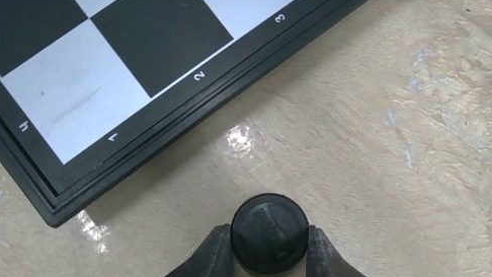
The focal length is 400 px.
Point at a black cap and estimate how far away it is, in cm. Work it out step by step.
Position in the image: (267, 232)
Endpoints: (269, 193), (269, 274)
Span in pixels = 274 - 193 = 81 px
Physical span ~ 3.0 cm
Depth = focal length * physical span / span in pixels = 400 * 3.0 / 81 = 14.8 cm
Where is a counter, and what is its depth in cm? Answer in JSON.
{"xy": [428, 161], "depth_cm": 16.2}
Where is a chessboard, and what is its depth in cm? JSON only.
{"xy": [95, 51], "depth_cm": 13.4}
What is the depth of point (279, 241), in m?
0.14
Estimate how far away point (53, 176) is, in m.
0.13
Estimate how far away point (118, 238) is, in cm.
14.9
